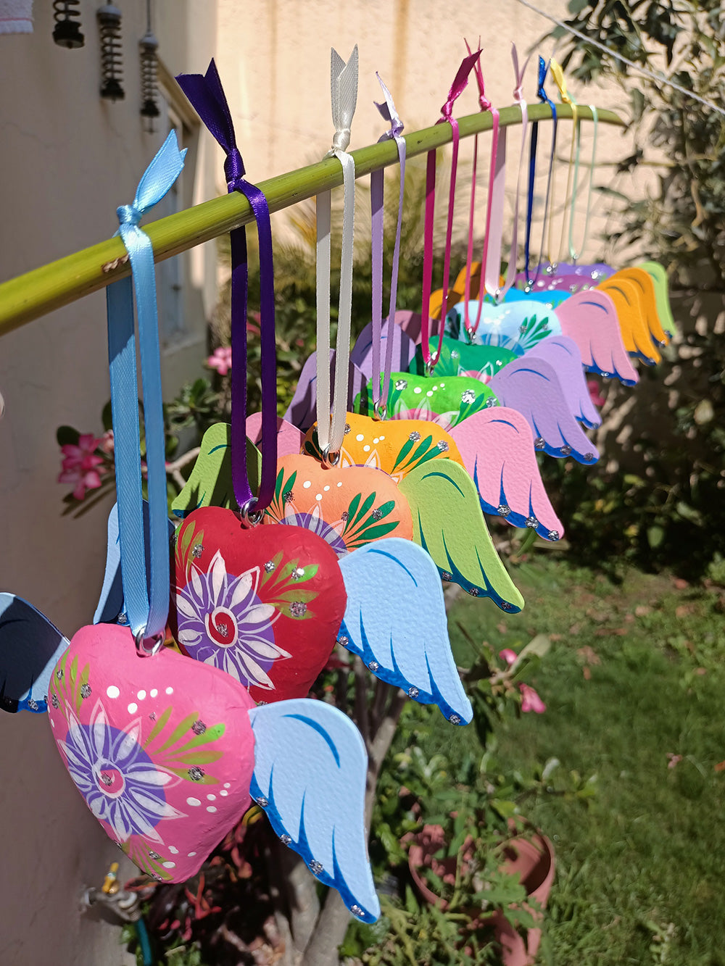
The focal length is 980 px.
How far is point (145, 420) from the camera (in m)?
0.340
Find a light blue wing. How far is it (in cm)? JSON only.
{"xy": [316, 792], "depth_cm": 33.7}
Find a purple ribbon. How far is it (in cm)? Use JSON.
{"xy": [234, 176], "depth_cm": 37.2}
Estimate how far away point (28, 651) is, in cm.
38.9
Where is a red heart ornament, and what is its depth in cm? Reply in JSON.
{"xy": [153, 748], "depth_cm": 34.9}
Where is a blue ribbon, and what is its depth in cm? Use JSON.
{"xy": [153, 405], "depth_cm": 34.3}
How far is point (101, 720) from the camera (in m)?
0.355
